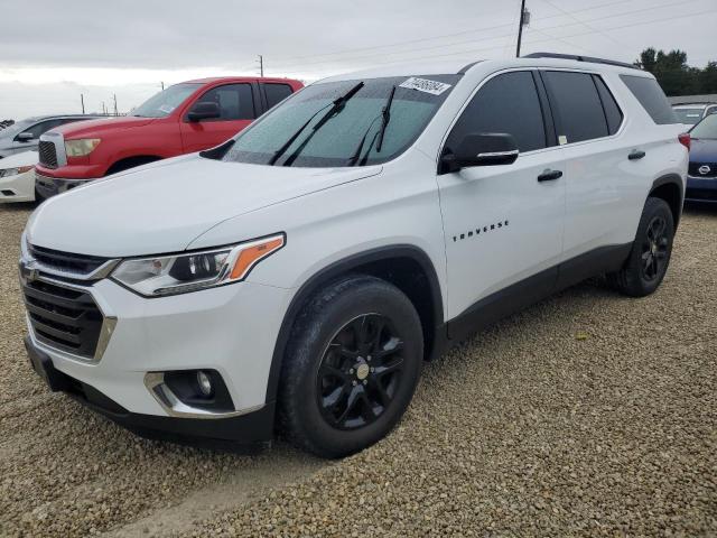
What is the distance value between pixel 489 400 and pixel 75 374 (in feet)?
6.69

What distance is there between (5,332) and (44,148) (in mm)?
3644

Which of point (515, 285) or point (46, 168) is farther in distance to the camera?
point (46, 168)

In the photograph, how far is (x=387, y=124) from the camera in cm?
295

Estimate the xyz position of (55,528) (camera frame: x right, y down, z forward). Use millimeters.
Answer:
(-1162, 995, 2219)

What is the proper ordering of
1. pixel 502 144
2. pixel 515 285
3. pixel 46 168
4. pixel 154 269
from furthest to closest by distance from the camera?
pixel 46 168 > pixel 515 285 > pixel 502 144 > pixel 154 269

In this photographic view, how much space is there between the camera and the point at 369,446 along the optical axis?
2672mm

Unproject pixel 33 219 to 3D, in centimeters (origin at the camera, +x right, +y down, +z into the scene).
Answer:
(-150, -23, 267)

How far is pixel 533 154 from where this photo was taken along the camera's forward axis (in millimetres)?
3369

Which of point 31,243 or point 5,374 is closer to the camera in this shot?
point 31,243

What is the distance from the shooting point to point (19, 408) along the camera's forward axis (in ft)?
10.2

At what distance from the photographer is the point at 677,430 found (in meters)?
2.81

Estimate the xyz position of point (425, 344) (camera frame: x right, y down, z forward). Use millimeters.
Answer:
(343, 389, 2979)

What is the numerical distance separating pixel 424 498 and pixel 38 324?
1.77 m

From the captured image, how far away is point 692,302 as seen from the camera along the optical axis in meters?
4.66

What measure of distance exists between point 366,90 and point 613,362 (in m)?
2.24

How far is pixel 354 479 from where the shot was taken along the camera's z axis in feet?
8.12

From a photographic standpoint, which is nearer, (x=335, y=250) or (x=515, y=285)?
(x=335, y=250)

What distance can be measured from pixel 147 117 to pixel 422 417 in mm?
5664

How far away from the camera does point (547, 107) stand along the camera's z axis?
3564 mm

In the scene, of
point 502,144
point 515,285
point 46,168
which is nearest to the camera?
point 502,144

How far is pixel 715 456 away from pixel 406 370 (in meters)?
1.43

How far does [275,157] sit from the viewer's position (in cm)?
303
